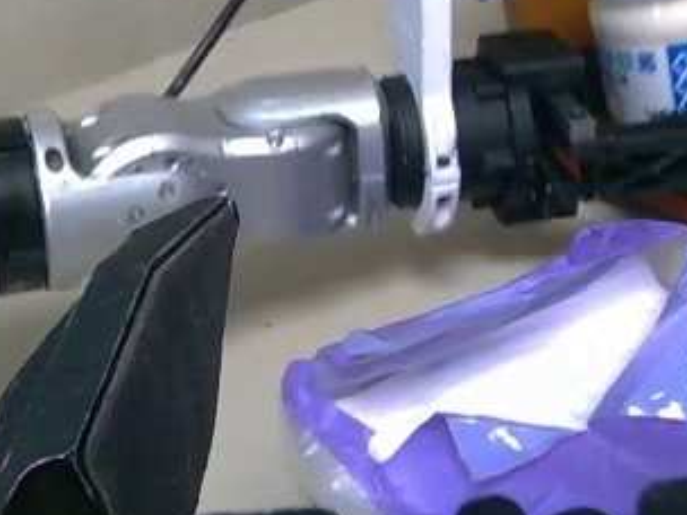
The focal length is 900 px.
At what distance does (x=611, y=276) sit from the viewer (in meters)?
0.239

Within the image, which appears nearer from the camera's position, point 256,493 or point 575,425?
point 575,425

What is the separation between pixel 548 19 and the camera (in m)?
0.372

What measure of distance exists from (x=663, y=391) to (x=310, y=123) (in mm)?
133

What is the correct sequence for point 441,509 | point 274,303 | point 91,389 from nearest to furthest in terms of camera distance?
point 91,389
point 441,509
point 274,303

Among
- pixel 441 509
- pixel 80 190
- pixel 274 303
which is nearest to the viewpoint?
pixel 441 509

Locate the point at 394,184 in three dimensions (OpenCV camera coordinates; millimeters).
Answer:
(17, -25, 293)

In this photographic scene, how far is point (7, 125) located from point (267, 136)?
0.080 m

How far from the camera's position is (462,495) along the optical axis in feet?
0.663

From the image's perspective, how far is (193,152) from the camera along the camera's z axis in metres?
0.266

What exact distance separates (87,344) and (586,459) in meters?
0.144

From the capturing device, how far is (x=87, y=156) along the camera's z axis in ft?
0.863

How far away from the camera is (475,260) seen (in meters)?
0.361

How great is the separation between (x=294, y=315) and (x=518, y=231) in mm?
98

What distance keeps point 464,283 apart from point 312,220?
83 millimetres

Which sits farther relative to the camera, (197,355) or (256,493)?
(256,493)

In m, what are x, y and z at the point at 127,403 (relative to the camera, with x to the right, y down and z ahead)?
(-0.018, 0.012, 0.076)

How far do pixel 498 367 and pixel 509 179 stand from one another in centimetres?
9.0

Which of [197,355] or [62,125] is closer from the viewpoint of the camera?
[197,355]

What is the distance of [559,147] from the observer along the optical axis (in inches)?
11.55

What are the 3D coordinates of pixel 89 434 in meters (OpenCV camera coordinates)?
(-0.020, 0.014, 0.071)

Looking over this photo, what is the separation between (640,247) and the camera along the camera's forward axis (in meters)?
0.244

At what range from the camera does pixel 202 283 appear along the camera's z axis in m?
0.099
